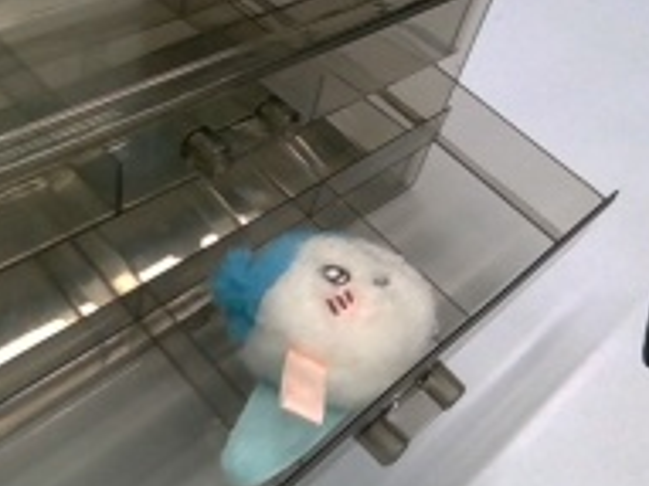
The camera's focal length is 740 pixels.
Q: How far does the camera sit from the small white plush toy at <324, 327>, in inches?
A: 7.1
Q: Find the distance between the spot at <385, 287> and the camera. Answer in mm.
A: 195
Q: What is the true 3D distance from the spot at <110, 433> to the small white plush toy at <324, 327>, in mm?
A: 86
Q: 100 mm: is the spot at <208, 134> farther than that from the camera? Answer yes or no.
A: Yes
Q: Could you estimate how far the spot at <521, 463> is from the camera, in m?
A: 0.249
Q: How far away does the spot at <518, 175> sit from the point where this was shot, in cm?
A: 27.4
